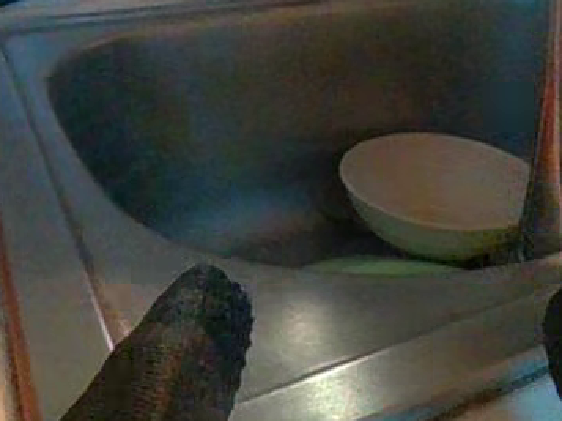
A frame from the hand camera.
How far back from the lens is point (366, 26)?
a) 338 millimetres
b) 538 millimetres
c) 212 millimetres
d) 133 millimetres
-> b
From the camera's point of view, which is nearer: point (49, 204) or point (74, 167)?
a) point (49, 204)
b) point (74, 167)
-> a
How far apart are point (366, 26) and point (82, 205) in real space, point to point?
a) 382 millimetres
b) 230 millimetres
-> a
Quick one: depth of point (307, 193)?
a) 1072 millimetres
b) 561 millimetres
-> b
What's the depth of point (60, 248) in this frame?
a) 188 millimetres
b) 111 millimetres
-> a
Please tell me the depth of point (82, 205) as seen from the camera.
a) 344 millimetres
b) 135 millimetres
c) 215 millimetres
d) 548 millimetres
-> c
